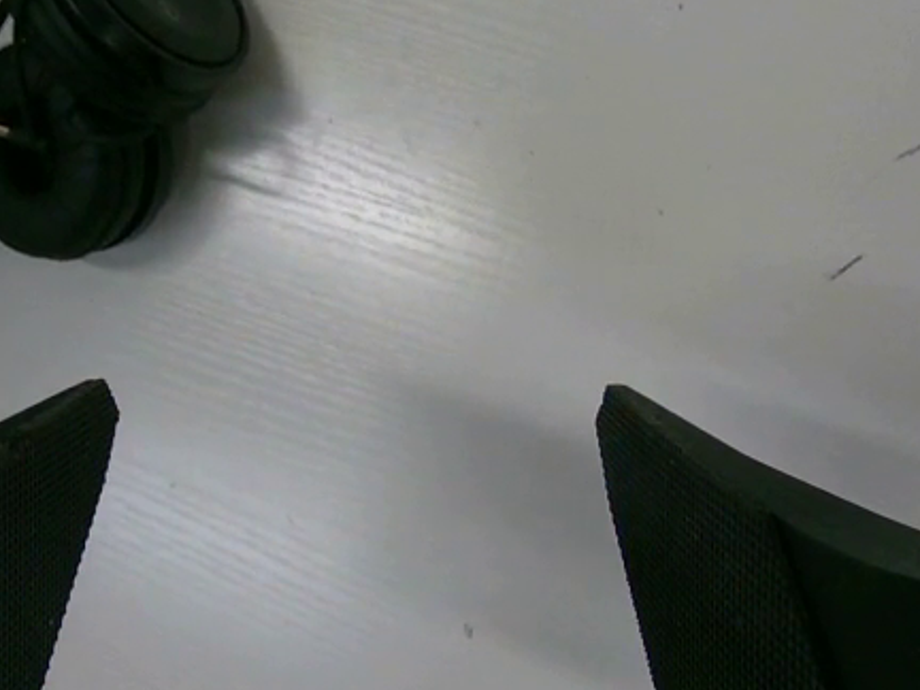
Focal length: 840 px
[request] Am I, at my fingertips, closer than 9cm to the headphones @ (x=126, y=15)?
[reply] no
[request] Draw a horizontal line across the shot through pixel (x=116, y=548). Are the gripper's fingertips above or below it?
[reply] above
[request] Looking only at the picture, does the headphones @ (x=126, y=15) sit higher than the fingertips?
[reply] yes
